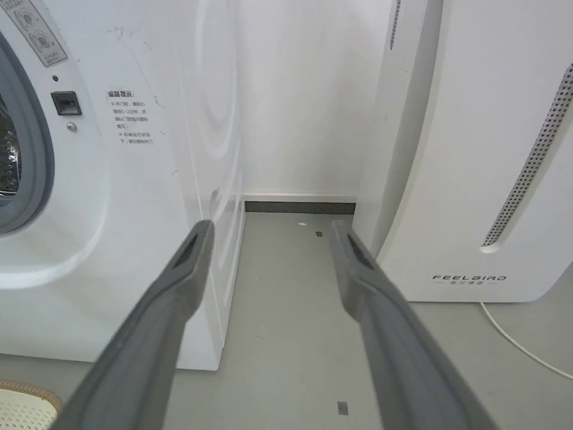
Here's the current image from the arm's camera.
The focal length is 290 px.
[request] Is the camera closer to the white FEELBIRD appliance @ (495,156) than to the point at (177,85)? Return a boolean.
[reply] False
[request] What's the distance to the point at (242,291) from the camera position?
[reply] 69.0 cm
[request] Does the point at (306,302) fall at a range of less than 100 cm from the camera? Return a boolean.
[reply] True
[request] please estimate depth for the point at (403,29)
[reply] 44.2 cm
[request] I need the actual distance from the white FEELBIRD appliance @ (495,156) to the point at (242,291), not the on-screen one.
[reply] 54.8 cm
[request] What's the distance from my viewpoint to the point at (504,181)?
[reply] 46.5 cm
